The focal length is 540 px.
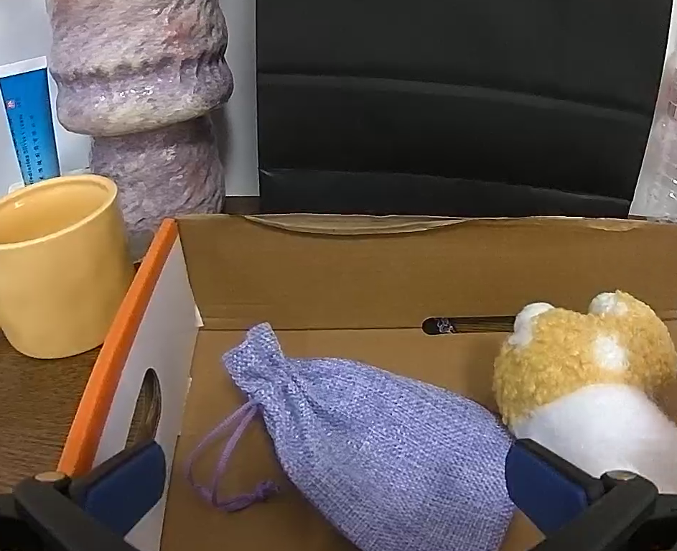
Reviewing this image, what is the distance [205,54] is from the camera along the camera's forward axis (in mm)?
336

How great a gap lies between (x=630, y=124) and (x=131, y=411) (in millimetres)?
322

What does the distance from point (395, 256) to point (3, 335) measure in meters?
0.25

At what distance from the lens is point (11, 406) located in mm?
246

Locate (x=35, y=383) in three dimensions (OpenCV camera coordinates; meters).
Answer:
(-0.171, 0.058, 0.263)

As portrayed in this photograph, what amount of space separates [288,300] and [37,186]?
0.18 metres

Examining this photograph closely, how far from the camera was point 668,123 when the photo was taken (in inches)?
15.79

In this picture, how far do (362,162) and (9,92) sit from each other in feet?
0.91

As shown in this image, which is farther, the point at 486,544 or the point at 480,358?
the point at 480,358

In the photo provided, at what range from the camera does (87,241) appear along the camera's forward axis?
26.2 cm

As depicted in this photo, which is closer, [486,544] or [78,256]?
[486,544]

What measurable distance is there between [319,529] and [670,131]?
0.43 metres

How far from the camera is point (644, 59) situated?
274mm

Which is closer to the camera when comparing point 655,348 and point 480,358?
point 655,348

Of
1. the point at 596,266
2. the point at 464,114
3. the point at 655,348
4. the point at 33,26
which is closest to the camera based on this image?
the point at 655,348

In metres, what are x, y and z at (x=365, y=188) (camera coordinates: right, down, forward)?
(0.017, -0.056, 0.344)

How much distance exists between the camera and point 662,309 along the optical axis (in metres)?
0.31

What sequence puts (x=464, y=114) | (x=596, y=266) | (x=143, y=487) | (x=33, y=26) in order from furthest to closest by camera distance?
(x=33, y=26) → (x=464, y=114) → (x=596, y=266) → (x=143, y=487)

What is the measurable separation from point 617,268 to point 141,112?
1.020 feet

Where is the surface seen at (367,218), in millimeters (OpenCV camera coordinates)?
(14, -29, 267)

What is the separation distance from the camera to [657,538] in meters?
0.08

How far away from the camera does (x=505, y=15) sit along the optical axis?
0.909 ft

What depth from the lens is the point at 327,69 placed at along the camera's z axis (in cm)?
30.6
